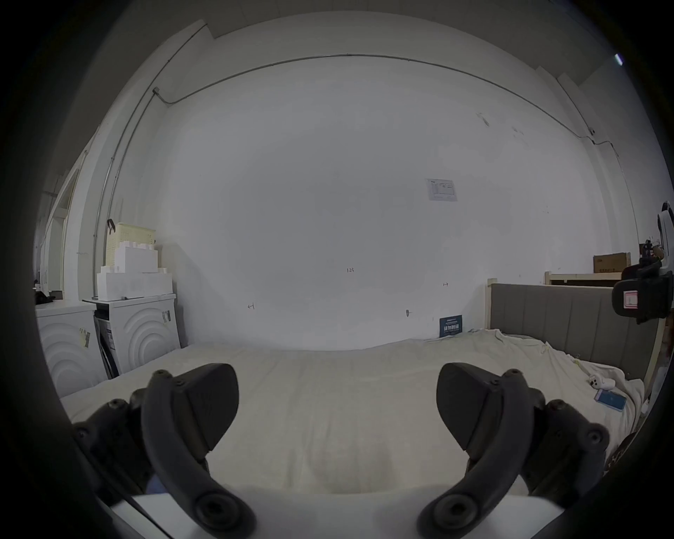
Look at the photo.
### Please report the distance between the lens and the surface at 476,231. Use inches. Just the number.
46.0

### The surface at 497,292 vs the surface at 466,316: is the first one nearer the camera? (Y/N)
Y

### Measure the surface at 358,173 to the surface at 345,139, straight line. Use inches. Just the number.
11.7

### What's the depth of the surface at 214,312 in this frame? Use inches. Just the number.
47.3

### Can you tell how far the surface at 194,186 is from the camera? Use inches. Just the number.
48.5

### Work out how far the surface at 358,173 is from the camera's viewpoint. Use inches. Just the number.
47.1

### What's the distance between the surface at 497,292 and the surface at 214,312? Use inches. Just the number.
74.0

